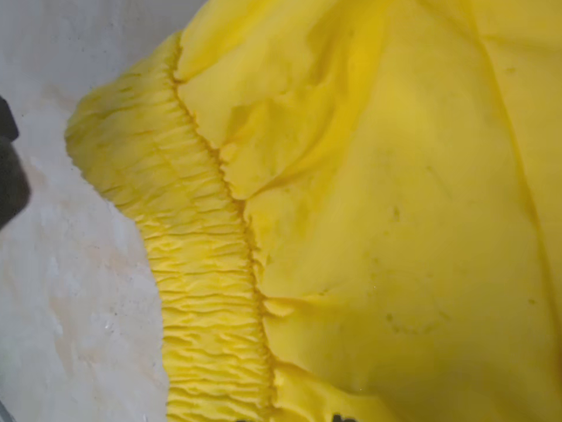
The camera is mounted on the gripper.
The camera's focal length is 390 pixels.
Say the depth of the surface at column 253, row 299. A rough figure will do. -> About 13 centimeters
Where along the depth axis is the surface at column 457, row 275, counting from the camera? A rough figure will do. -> About 11 centimeters
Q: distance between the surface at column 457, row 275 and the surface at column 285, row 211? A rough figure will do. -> About 5 centimeters
